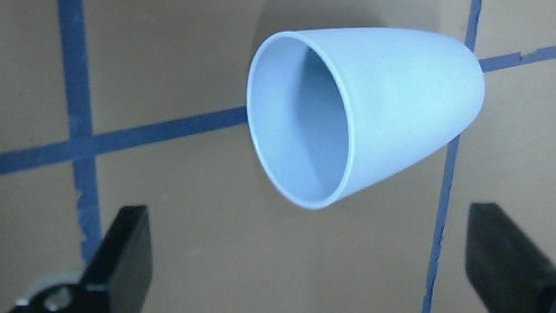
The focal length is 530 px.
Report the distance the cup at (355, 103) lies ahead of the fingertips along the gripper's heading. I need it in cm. 5.4cm
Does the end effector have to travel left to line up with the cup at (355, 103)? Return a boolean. false
